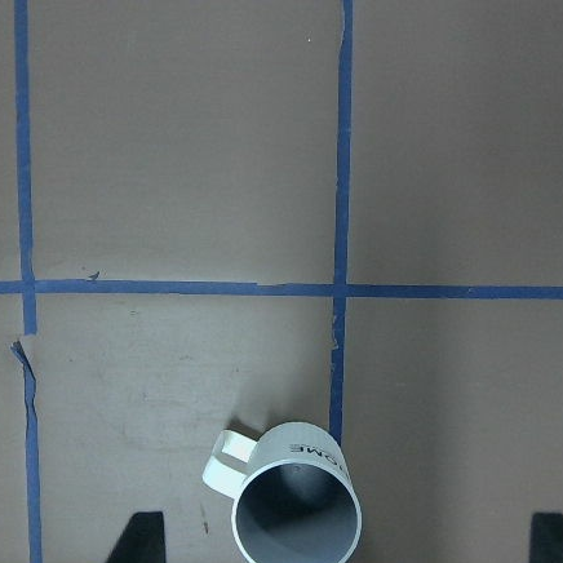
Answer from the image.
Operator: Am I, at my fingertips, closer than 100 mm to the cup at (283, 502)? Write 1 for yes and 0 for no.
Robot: 0
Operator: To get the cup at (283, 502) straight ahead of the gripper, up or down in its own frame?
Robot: down
